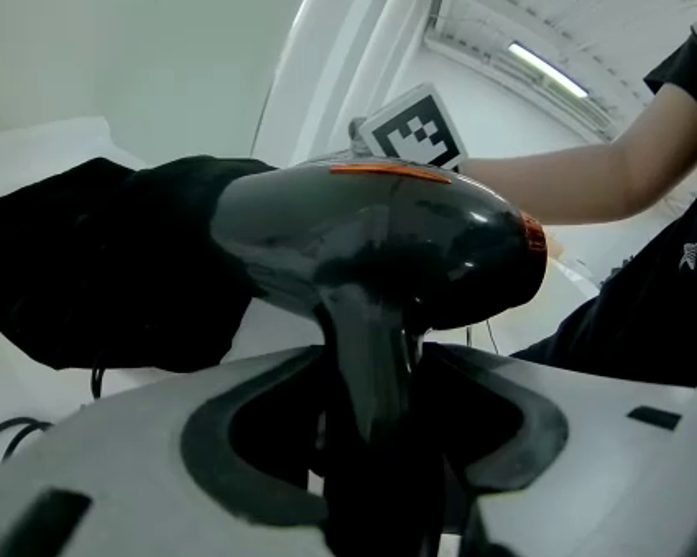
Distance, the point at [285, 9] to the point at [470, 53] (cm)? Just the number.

372

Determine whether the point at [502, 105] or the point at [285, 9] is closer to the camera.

point at [285, 9]

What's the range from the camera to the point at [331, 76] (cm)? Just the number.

89

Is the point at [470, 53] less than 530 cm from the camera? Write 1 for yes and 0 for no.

1

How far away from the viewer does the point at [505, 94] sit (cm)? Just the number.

287

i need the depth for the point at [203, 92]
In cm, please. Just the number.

55

